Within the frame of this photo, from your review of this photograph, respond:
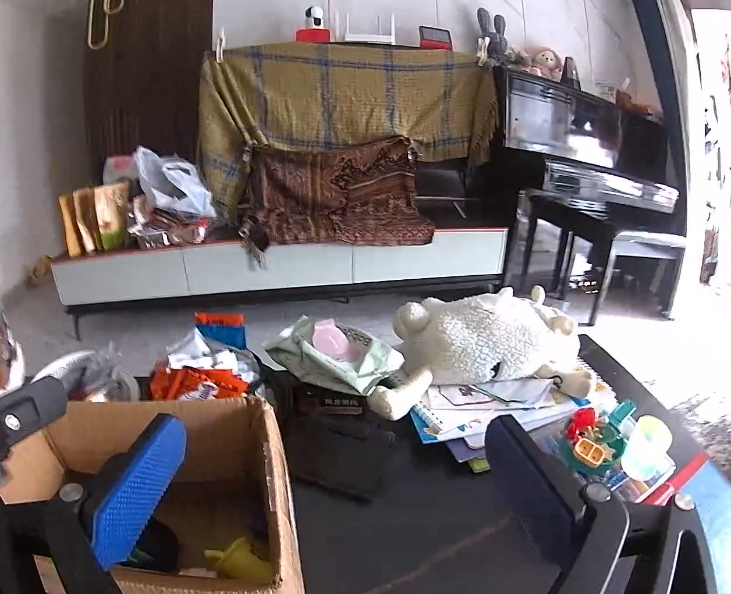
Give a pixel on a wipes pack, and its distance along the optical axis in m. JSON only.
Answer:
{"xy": [334, 354], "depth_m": 0.407}

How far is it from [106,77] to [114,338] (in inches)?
50.05

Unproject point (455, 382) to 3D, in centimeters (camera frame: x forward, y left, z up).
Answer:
(44.3, -11.7, -10.9)

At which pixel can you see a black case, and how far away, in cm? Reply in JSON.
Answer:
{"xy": [340, 453], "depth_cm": 35.6}

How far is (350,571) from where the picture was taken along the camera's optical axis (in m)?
0.255

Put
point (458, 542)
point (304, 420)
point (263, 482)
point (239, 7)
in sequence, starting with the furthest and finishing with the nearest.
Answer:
point (239, 7), point (304, 420), point (458, 542), point (263, 482)

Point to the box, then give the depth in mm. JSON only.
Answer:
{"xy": [230, 453], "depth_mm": 252}

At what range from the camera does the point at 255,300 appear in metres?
1.369

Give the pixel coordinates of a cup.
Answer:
[649,447]

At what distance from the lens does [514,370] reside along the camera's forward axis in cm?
43.5

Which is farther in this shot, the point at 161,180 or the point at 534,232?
the point at 534,232

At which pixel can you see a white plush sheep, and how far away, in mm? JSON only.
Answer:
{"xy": [486, 342], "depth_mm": 424}

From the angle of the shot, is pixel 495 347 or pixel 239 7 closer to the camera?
pixel 495 347

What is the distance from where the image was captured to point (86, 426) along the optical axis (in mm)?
219

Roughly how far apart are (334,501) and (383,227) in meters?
1.182

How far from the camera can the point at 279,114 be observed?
1.282 metres

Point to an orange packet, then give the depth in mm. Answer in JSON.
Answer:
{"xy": [197, 377], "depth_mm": 314}

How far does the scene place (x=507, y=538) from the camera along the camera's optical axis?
11.00 inches

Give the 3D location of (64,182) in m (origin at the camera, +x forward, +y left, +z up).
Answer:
(2.326, 2.769, 1.115)

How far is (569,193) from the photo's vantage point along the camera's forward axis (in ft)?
4.191

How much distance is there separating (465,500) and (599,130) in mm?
2005

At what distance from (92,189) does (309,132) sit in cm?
94.5

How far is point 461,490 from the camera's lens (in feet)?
1.117
